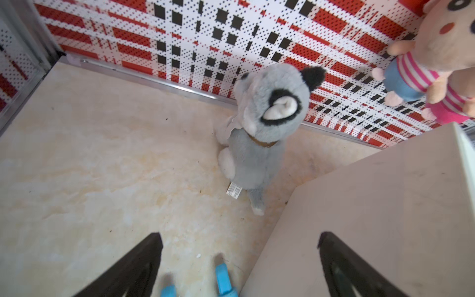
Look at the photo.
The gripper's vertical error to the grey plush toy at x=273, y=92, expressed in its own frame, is 50 mm up.
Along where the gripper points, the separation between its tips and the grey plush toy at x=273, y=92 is 157 mm.
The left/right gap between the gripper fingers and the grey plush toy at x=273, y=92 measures 42 mm to the right.
